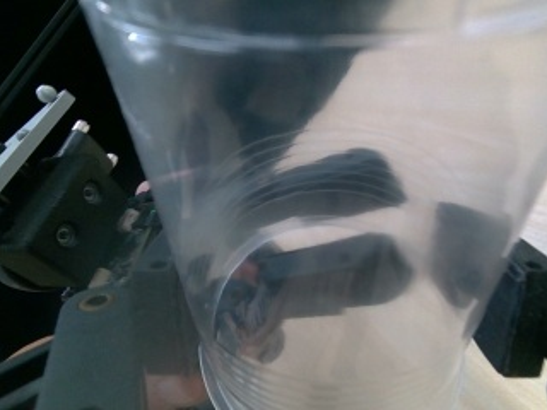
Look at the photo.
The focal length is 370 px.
Of pixel (76, 371) and pixel (4, 108), the more remote from the camera is pixel (4, 108).
Comparing pixel (35, 171) and pixel (535, 275), the smaller distance from the camera belongs to pixel (535, 275).
The vector from pixel (35, 171) to pixel (520, 296) has a length of 172 millimetres.
The distance separating pixel (103, 352) and pixel (58, 272) is roughly 101 millimetres.
Pixel (103, 352) and pixel (58, 272) differ in depth, and the closer of them is pixel (103, 352).
